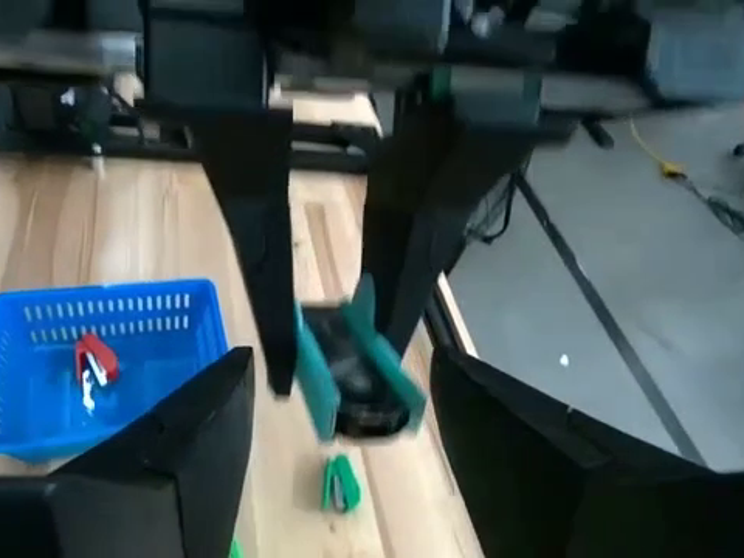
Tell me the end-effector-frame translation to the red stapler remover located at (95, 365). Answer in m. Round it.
left by 0.16, down by 0.13 and forward by 0.23

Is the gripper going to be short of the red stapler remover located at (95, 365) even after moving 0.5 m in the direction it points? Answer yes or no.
no

